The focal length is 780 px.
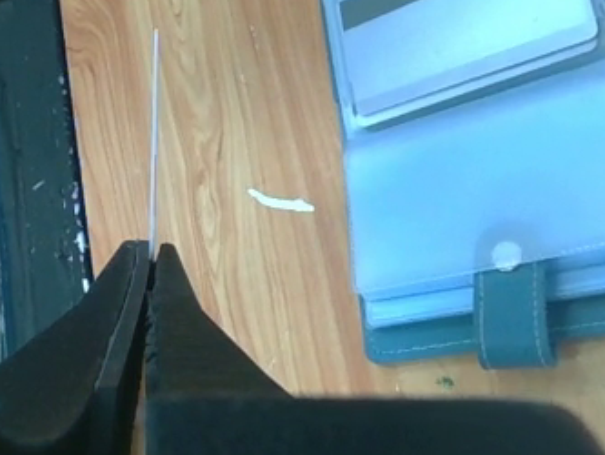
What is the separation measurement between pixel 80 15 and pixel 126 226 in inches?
5.27

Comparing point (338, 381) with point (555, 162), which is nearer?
point (555, 162)

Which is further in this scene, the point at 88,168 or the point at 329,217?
the point at 88,168

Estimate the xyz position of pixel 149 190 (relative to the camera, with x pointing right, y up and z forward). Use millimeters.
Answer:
(-72, 18, 362)

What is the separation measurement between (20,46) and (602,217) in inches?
13.35

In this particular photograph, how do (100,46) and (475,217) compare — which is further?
(100,46)

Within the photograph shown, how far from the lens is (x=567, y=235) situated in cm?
24.4

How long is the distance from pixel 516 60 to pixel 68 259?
0.233m

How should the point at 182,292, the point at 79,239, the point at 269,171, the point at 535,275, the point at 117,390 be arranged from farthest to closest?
the point at 79,239, the point at 269,171, the point at 535,275, the point at 182,292, the point at 117,390

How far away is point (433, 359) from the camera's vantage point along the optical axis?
0.904ft

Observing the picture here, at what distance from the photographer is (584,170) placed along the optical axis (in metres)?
0.247

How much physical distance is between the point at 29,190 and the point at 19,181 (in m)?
0.014

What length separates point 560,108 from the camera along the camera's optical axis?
10.02 inches

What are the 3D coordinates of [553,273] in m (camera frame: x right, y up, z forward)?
(0.072, -0.013, 0.246)

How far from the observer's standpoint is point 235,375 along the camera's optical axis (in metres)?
0.085

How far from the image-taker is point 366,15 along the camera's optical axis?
0.982 feet

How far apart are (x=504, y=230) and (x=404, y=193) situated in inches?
1.47

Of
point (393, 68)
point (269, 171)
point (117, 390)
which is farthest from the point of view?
point (269, 171)

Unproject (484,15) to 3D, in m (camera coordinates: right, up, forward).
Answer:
(0.061, 0.073, 0.274)

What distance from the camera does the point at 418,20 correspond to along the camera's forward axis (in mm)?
287

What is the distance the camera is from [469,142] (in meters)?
0.268

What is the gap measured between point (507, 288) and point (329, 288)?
0.242ft

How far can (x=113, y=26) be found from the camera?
399 millimetres
